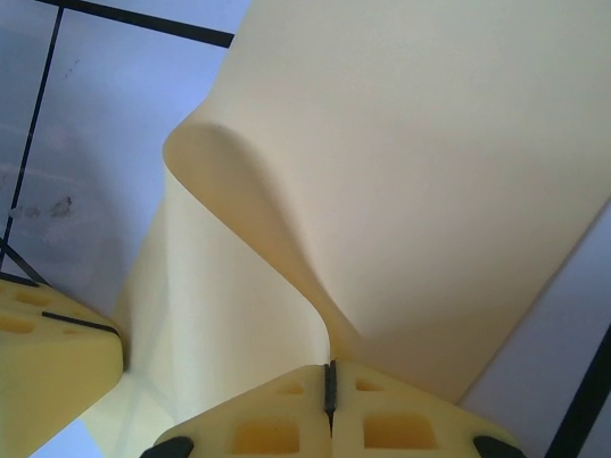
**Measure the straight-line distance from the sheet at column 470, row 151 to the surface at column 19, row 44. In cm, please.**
About 19.3 cm.

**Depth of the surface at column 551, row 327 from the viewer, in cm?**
About 7.4 cm.

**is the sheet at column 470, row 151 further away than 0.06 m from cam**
Yep.

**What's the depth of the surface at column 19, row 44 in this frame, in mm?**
About 188 mm.

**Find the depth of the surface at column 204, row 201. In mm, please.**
About 122 mm.

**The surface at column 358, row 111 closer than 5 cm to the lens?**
Nope.

